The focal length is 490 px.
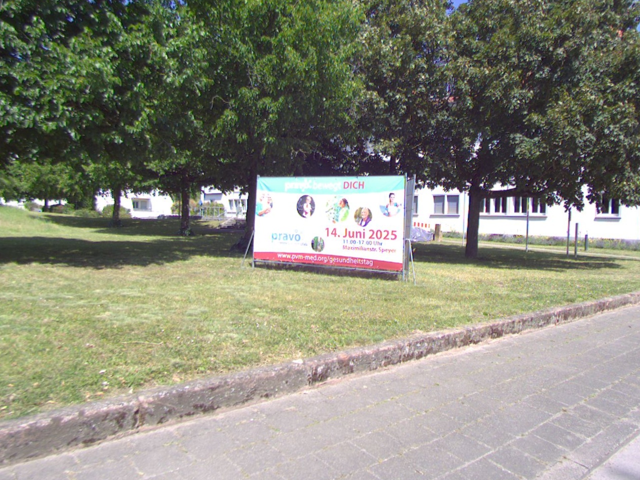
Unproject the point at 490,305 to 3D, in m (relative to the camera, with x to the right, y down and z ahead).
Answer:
(2.38, 0.88, 6.90)

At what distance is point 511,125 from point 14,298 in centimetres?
1403

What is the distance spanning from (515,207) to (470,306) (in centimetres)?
3053

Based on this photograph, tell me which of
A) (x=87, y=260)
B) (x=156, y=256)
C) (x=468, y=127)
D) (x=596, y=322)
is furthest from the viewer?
(x=468, y=127)

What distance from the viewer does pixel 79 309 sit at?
560 centimetres

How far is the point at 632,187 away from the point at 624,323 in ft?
36.9

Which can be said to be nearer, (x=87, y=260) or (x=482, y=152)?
(x=87, y=260)

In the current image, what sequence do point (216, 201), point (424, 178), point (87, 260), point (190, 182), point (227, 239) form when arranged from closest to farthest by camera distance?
point (87, 260), point (424, 178), point (227, 239), point (190, 182), point (216, 201)

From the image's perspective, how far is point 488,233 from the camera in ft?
118

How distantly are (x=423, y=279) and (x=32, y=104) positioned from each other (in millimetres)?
8293

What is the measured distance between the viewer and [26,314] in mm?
5246

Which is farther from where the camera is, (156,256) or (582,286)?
(156,256)

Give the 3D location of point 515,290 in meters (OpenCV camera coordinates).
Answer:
(3.30, 0.82, 8.36)

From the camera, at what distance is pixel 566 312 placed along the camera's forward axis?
23.5 ft

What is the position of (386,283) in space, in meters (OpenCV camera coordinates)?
(1.19, 0.75, 8.84)

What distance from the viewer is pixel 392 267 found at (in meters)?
9.40

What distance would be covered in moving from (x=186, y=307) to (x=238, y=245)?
1005cm

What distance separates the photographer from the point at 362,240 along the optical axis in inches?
380

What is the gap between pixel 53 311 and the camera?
562 cm

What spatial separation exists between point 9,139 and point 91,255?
343cm

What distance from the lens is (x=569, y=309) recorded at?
7214mm

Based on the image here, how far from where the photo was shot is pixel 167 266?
1075cm
